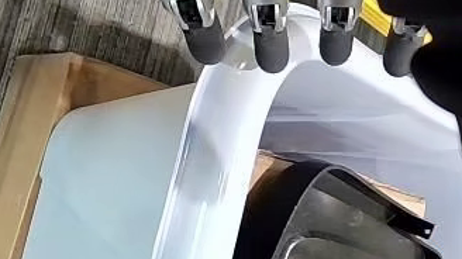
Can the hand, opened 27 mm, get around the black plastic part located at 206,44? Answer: yep
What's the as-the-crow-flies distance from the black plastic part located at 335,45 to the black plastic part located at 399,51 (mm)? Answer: approximately 23 mm
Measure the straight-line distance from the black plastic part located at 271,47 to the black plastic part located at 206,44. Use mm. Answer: approximately 23 mm
